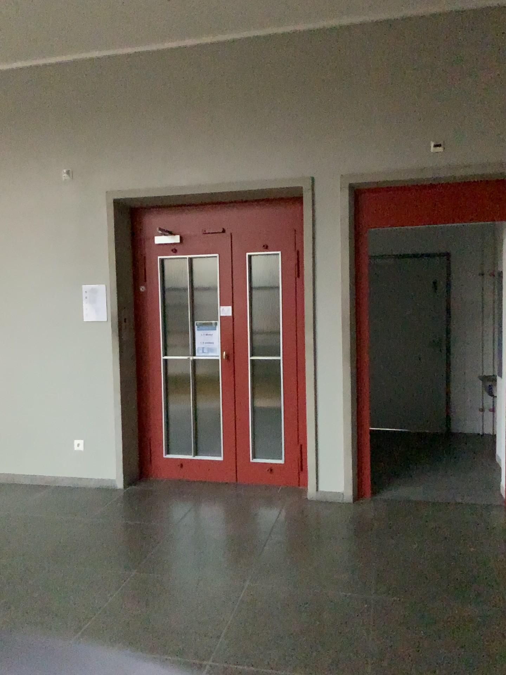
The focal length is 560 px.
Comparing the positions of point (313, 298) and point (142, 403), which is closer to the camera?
point (313, 298)

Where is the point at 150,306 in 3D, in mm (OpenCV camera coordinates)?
(-884, -210, 4855)

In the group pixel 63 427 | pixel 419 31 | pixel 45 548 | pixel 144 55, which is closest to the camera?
pixel 45 548

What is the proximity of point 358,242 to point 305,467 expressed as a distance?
184 cm

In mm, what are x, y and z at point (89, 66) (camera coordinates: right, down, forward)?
(-1324, -2154, 4559)

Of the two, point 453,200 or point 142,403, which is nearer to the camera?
point 453,200

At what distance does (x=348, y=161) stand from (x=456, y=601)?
9.69 feet

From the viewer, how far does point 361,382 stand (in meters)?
4.31

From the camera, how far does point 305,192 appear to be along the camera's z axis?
427 cm

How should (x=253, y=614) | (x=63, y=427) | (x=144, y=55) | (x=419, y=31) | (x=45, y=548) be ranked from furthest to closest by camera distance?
1. (x=63, y=427)
2. (x=144, y=55)
3. (x=419, y=31)
4. (x=45, y=548)
5. (x=253, y=614)

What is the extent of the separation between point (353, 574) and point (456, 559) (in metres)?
0.64

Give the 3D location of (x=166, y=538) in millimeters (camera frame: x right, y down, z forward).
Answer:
(-556, 1345, 3619)

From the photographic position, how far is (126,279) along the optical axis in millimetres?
4836

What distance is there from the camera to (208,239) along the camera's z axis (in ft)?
15.4

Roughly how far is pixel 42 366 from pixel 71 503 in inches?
48.8

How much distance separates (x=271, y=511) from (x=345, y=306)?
5.26 feet

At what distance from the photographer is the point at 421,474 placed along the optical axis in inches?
187

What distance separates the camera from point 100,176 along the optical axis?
15.2 ft

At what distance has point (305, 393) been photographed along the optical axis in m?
4.55

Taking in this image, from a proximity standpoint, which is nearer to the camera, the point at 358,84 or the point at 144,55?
the point at 358,84

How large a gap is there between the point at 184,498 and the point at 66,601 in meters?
1.57

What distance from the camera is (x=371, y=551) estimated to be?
133 inches

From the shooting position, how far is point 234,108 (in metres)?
4.33
